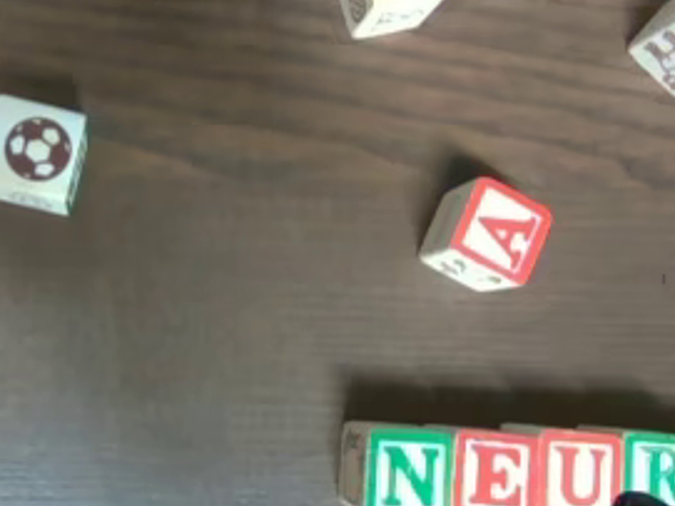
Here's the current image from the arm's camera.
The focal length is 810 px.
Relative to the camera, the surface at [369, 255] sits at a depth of 311 millimeters.
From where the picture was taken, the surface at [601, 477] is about 291 millimeters away.
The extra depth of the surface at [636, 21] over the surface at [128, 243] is 72 millimeters.
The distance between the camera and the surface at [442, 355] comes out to 313 millimeters.
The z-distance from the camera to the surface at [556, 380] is 325 millimeters.
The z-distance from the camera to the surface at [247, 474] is 287 millimeters.
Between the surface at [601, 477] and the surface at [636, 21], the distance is 186 millimeters.
